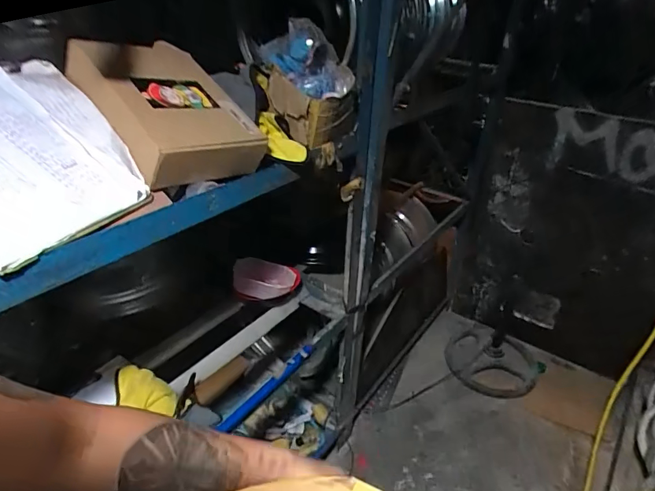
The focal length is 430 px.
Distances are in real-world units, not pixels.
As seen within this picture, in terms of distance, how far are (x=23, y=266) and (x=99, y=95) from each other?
320mm

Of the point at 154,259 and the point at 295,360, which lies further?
the point at 154,259

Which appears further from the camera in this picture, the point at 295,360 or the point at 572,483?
the point at 572,483

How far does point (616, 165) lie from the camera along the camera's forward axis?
5.449ft

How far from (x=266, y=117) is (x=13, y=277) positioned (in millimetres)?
578

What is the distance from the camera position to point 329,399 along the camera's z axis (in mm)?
1809

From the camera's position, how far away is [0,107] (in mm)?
611

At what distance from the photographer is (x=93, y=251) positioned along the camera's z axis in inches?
21.34

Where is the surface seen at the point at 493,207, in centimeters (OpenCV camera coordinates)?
(76.9, -17.8, 200.0)

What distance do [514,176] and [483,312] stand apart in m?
0.82

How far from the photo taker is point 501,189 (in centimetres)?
193.1

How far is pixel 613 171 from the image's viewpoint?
1.68 m

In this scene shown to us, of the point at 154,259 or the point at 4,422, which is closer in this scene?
the point at 4,422

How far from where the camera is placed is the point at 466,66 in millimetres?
1808

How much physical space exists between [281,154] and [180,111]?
0.20 metres

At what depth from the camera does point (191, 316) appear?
145.5 cm

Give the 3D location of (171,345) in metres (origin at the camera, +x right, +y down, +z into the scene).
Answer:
(-0.491, 0.317, 1.361)

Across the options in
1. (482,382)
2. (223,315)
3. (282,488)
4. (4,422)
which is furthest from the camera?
(482,382)

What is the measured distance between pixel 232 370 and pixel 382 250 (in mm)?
867

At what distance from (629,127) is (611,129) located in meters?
0.06

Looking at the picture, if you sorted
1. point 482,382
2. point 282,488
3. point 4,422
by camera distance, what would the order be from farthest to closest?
point 482,382 > point 282,488 > point 4,422

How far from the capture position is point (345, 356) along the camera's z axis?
4.696 ft

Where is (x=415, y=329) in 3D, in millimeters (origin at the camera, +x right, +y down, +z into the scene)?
(461, 439, 2250)
